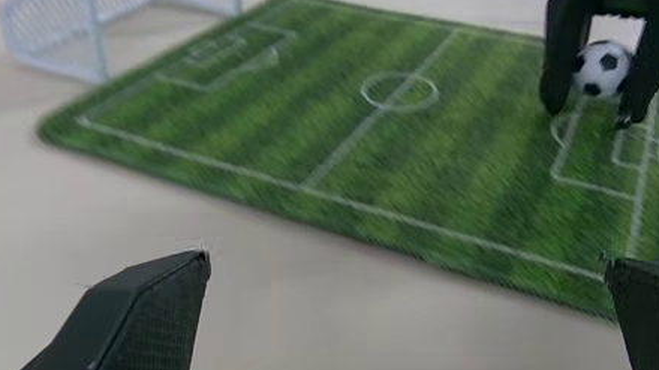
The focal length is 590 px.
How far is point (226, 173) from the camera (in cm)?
20.7
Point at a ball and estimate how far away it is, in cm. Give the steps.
Location: (601, 68)
Opposite edges: (592, 96), (611, 41)
Span in the image = √((611 - 592)² + (96 - 41)²) = 58 px
True span ≈ 2.2 cm
Depth = focal length × true span / span in the image = 590 × 2.2 / 58 = 22.4 cm
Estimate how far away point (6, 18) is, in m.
0.262
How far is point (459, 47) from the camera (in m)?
0.299
